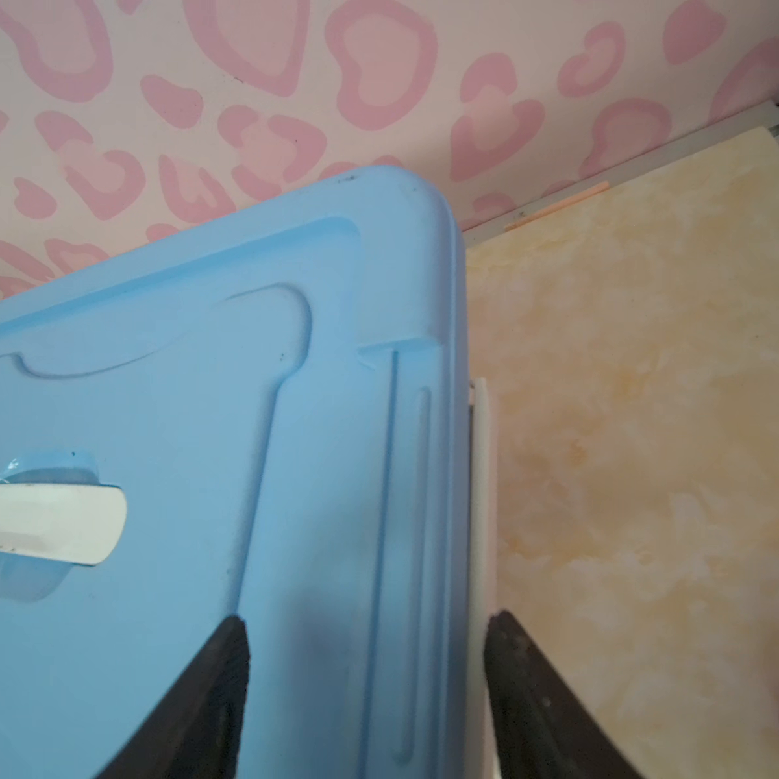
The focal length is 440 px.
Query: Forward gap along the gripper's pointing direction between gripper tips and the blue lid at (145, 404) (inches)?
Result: 3.6 inches.
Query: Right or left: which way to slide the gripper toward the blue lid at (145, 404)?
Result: Left.
